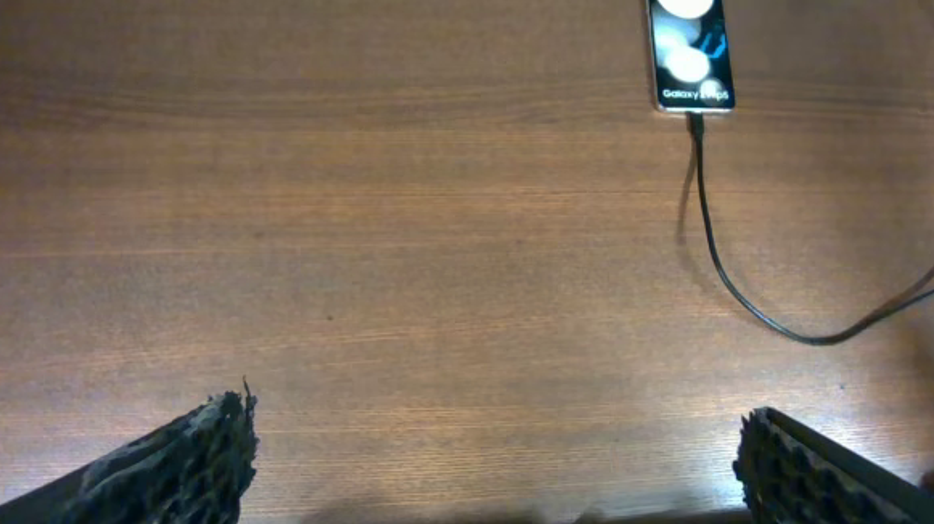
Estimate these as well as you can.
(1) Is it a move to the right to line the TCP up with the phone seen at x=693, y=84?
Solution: Yes
